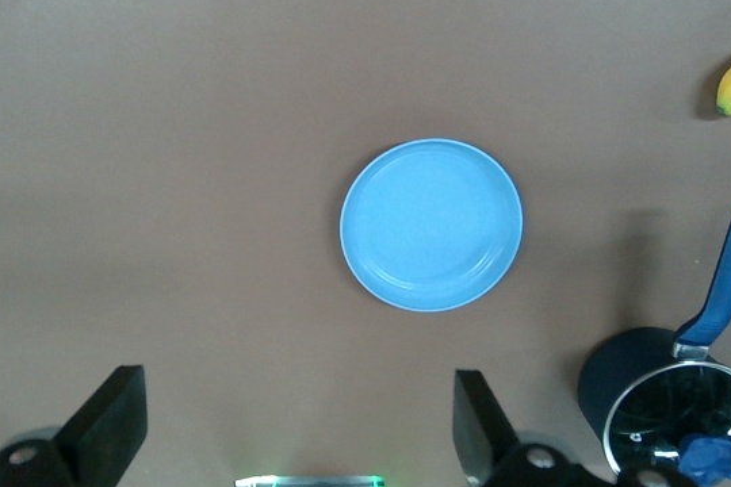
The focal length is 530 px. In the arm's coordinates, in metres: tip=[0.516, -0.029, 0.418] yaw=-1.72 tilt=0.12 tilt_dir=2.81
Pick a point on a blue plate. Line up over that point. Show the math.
Blue plate: at (432, 225)
Going straight down, the gripper lands at: (332, 157)
Error right in the picture ≈ 0.111 m
Error up in the picture ≈ -0.076 m
Picture right, in the arm's axes = (cos(yaw), sin(yaw)) = (cos(-1.72), sin(-1.72)) = (-0.149, -0.989)
Picture up, in the arm's axes = (-sin(yaw), cos(yaw)) = (0.989, -0.149)
Move = error right * picture right + error up * picture up = 0.111 * (-0.149, -0.989) + (-0.076) * (0.989, -0.149) = (-0.092, -0.098) m
New position = tip + move = (0.516, -0.029) + (-0.092, -0.098) = (0.424, -0.127) m
Length of the move = sqrt((-0.092)^2 + (-0.098)^2) = 0.134 m
Already lined up (within 0.02 m)? 0.134 >= 0.02, so no
